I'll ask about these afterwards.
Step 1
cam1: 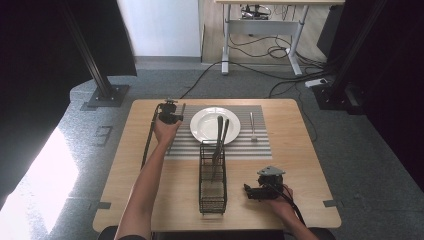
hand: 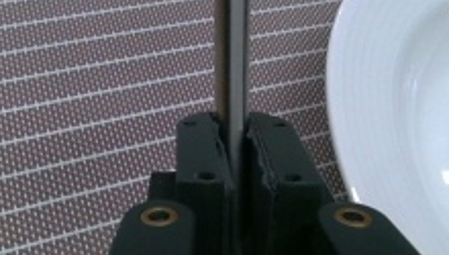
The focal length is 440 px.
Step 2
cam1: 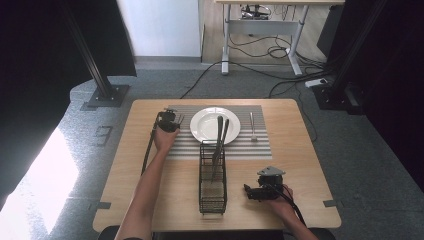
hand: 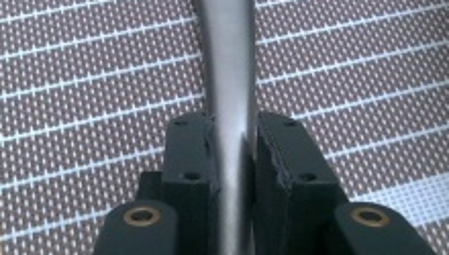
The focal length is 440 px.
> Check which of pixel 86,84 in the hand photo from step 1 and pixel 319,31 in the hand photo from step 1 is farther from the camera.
Pixel 319,31 in the hand photo from step 1.
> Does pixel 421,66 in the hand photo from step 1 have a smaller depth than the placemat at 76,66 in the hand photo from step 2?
No.
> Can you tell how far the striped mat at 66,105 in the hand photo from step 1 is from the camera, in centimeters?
About 16.4cm.
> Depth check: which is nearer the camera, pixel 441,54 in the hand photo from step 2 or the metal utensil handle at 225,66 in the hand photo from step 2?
The metal utensil handle at 225,66 in the hand photo from step 2.
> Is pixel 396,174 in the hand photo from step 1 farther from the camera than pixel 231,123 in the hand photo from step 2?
Yes.
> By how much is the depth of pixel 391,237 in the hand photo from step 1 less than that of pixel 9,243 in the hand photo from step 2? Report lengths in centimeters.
3.1cm.
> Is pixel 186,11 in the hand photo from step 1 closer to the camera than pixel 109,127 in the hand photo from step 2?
No.
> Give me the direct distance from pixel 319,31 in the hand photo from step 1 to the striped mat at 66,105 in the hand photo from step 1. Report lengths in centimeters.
About 11.5cm.
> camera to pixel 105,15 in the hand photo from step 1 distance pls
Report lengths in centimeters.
About 18.7cm.
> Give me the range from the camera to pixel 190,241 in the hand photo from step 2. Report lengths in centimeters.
About 7.7cm.
